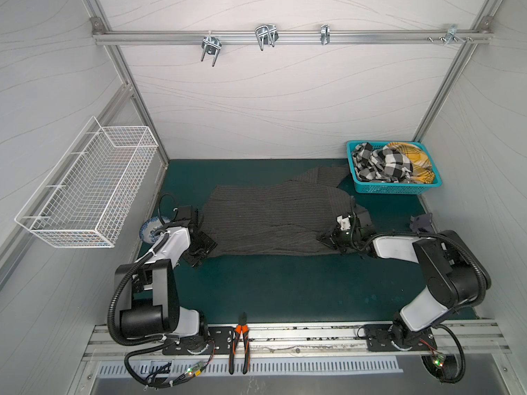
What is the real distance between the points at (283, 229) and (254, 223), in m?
0.126
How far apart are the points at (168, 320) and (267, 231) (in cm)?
55.9
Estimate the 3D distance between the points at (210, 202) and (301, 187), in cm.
39.3
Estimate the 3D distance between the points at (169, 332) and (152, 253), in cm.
14.3
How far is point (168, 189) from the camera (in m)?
1.126
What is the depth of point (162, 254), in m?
0.501
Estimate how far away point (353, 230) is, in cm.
77.6
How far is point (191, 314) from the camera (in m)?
0.632
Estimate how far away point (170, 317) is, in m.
0.439
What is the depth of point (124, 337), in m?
0.432
